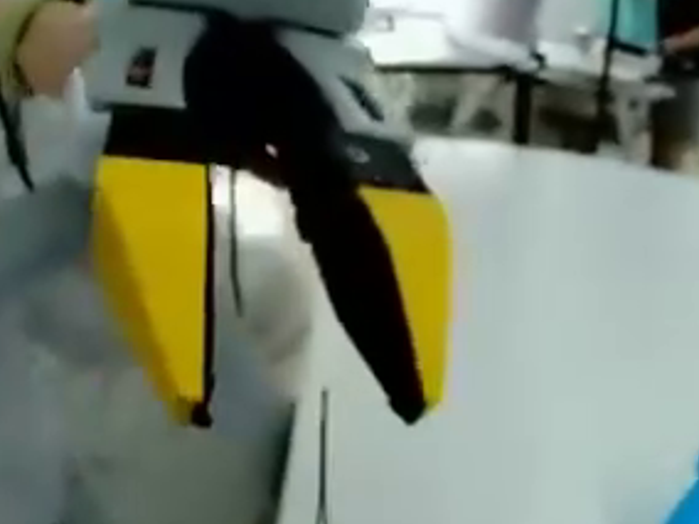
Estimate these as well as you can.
Operator: What's the distance from my viewpoint to pixel column 628, row 38, in cm?
Robot: Somewhere near 154.6 centimetres.
Operator: Estimate the distance that separates pixel column 143, row 173 and pixel column 173, row 286. Measure in cm.
Robot: Somewhere around 2.6 centimetres.
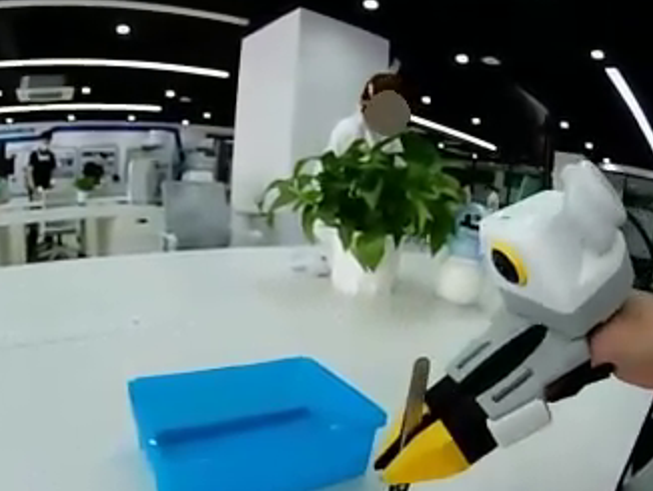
Operator: What's the distance from my viewpoint to pixel column 433, row 449, in cm?
Robot: Somewhere near 19.7 centimetres.
Operator: Estimate the distance that separates pixel column 135, row 227 and pixel column 71, row 131. Measure in cm.
Robot: Somewhere around 279.2 centimetres.
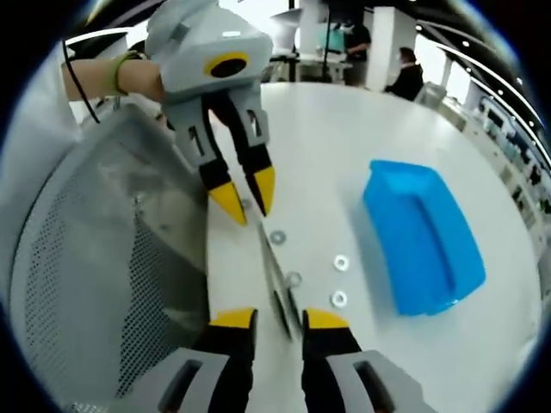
Operator: What's the distance from my viewpoint to pixel column 279, row 96, in cm?
Robot: Somewhere near 43.8 centimetres.
Operator: Estimate the distance that separates pixel column 427, row 229 and pixel column 279, row 96. Measure in cm.
Robot: Somewhere around 48.9 centimetres.
